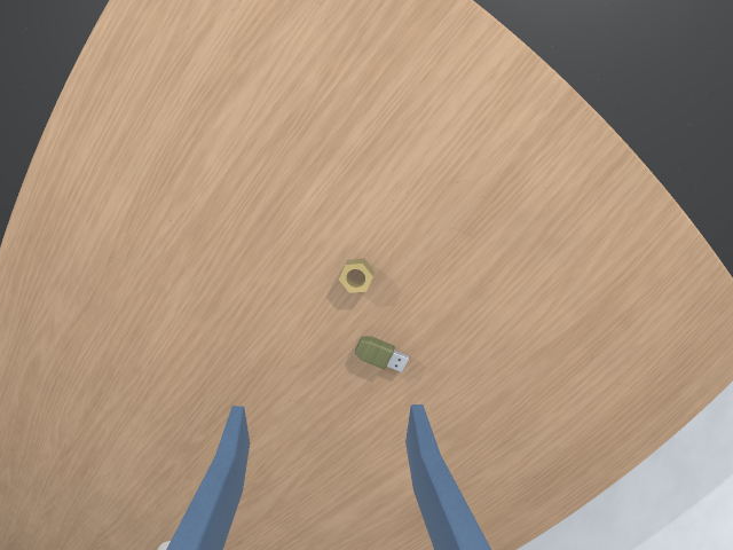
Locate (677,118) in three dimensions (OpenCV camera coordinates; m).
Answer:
(0.631, -0.309, 0.834)

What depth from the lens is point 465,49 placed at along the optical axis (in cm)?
26.8

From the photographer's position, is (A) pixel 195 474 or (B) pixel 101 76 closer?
(B) pixel 101 76

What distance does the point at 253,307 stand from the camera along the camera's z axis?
342mm

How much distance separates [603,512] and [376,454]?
0.435 m

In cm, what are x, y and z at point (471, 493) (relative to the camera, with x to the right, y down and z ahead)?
(9.1, 18.2, 38.4)

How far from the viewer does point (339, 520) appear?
412 mm

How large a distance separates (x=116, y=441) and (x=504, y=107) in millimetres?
433

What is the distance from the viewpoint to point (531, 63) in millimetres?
266

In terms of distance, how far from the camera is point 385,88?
0.281 m

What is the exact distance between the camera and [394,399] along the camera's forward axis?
357mm

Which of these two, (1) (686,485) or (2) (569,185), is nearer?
(2) (569,185)

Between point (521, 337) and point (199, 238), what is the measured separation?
0.232 m

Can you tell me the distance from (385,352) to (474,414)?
0.088 m

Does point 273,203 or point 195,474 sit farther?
point 195,474

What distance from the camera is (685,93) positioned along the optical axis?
2.667ft

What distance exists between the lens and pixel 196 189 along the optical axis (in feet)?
1.034

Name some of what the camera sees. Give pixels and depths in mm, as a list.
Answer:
- plug [380,353]: 333 mm
- nut [354,284]: 321 mm
